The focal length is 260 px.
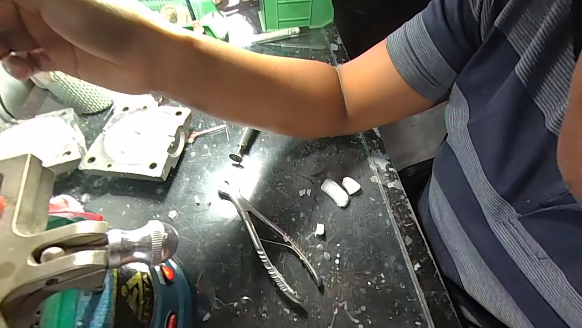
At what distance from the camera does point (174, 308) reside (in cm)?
24.8

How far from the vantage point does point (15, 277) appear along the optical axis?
0.11m

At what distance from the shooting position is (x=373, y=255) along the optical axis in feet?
1.07

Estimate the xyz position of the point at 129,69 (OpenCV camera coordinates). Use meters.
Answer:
(-0.121, -0.071, 0.192)

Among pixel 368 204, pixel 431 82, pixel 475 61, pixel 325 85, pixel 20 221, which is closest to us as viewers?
pixel 20 221

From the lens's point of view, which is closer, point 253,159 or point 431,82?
point 431,82

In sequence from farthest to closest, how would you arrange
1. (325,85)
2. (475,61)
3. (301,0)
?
(301,0) → (325,85) → (475,61)

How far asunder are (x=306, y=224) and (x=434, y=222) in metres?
0.18

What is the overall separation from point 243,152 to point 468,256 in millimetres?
335

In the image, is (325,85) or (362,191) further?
(362,191)

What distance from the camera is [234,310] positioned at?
0.956 feet

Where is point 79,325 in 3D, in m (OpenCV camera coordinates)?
(-0.132, 0.101, 0.160)

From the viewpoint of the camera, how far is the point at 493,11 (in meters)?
0.22

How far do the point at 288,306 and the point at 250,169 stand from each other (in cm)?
19.8

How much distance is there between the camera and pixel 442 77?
27.3 centimetres

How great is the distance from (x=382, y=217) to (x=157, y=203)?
316 millimetres

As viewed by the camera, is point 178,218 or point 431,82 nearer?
point 431,82

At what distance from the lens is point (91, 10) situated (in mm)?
156

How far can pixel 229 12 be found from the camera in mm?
643

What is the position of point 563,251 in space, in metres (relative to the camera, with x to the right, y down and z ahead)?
(0.201, 0.064, 0.189)

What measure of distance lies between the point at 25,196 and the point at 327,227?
0.954 ft

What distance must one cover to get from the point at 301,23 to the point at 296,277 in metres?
0.55

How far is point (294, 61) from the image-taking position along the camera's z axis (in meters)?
0.32
